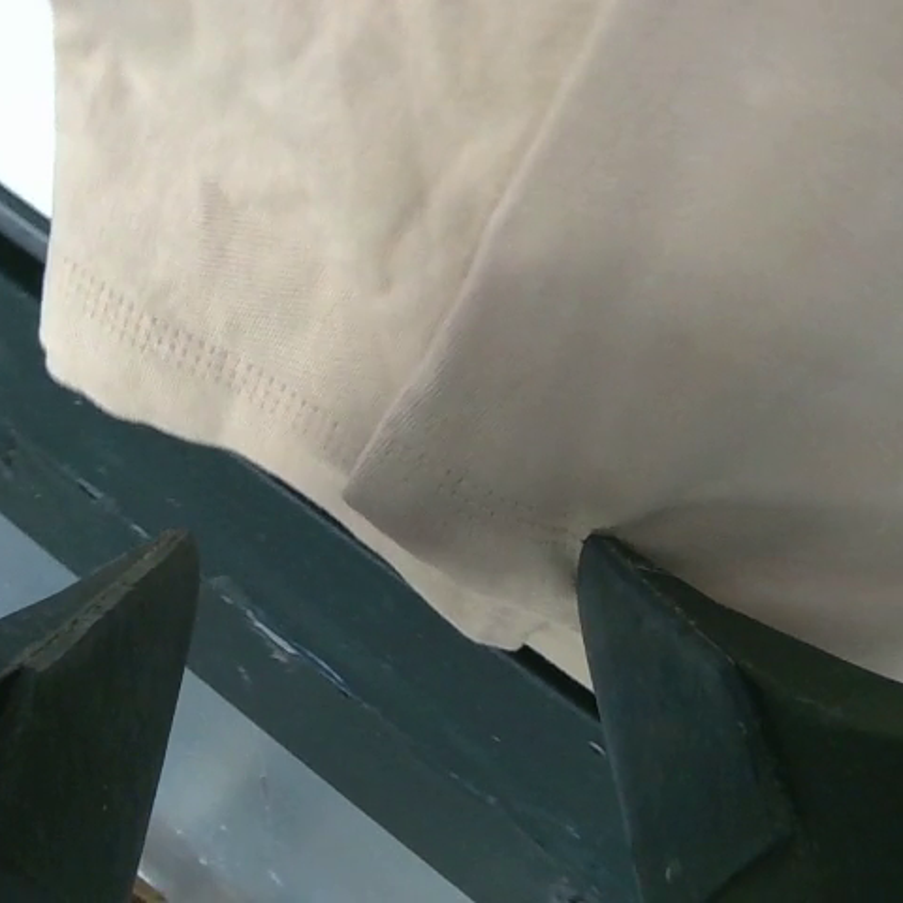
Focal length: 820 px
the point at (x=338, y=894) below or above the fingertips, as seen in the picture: below
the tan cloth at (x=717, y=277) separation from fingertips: 2.9 in
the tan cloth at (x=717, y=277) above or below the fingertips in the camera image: above
